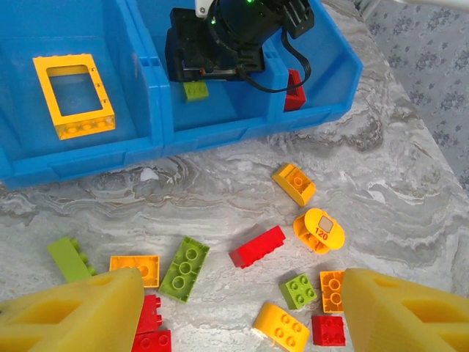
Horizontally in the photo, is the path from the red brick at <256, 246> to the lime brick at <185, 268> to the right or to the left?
left
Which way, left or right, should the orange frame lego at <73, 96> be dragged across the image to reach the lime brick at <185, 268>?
right
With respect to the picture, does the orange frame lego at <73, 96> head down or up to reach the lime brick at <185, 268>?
down
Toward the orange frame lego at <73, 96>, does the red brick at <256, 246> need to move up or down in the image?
up
